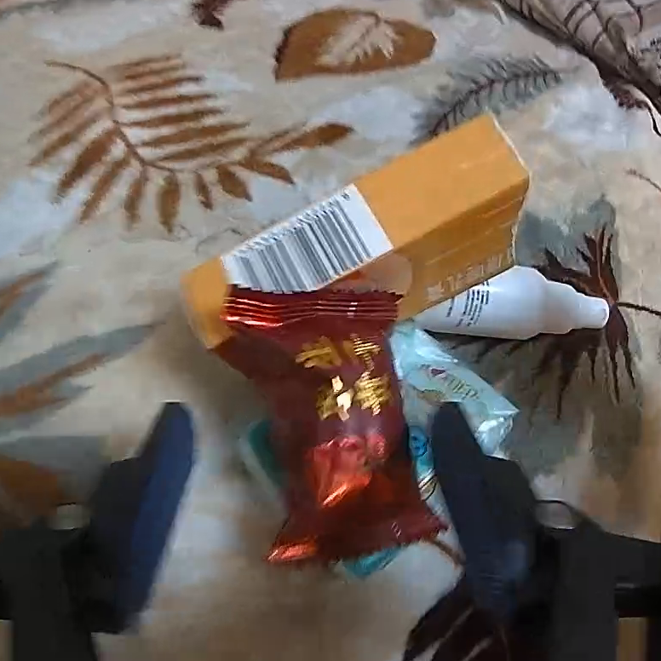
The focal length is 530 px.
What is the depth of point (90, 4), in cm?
34.4
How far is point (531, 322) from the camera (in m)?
0.196
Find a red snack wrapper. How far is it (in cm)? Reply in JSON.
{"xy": [318, 355], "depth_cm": 12.2}
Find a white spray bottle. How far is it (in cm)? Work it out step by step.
Position in the image: (512, 305)
Endpoints: (510, 338), (515, 266)
Size in the image = √((515 - 510)² + (338 - 266)²) = 72 px
Physical size ≈ 2.8 cm
Depth = focal length · physical size / size in the image = 530 · 2.8 / 72 = 20.6 cm
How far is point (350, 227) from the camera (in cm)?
14.0
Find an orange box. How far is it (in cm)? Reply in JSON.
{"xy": [422, 228], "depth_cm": 13.8}
